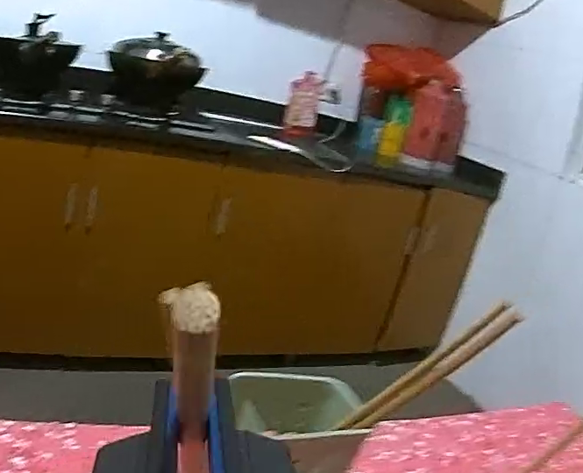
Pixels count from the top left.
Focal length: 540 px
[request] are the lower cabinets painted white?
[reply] no, they're brown
[request] distance from camera to the spot seen at column 287, row 408? [m] Answer in a sentence.
[reply] That's 0.36 metres.
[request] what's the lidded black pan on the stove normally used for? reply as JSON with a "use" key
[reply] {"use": "cooking food"}
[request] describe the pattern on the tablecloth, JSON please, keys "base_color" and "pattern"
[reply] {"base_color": "pink", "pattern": "scattered white floral-looking specks"}
